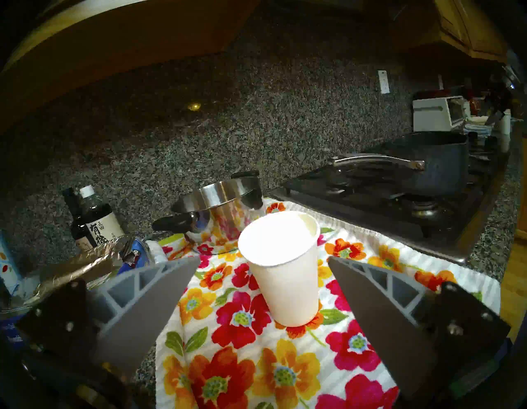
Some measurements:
Prompt: To grab the cup at x=277, y=245 from the side while staying clear of the stove at x=363, y=195, approach from its left or right side, camera's view?
Response: left

Prompt: If the robot clears objects from left to right in the image, which does it pick first, the cup at x=277, y=245 or the stove at x=363, y=195?
Response: the cup

Prompt: For an observer way out past the stove at x=363, y=195 and the cup at x=277, y=245, facing the camera, which would be the background object, the stove at x=363, y=195 or the cup at x=277, y=245?
Response: the cup

